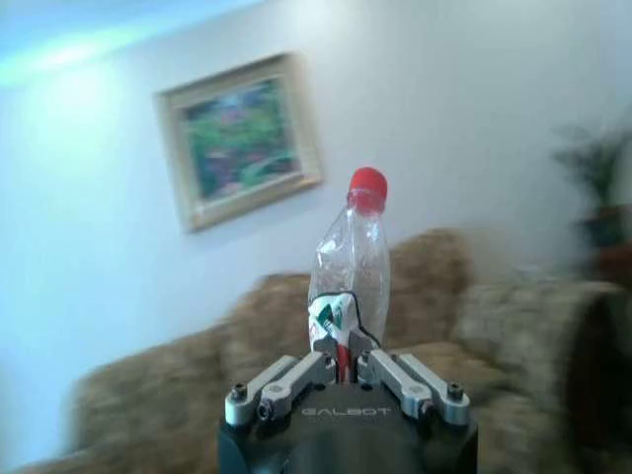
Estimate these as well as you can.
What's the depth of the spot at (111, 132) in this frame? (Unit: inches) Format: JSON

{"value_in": 62.0}

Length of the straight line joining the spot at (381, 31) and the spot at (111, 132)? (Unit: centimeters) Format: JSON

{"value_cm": 146.0}

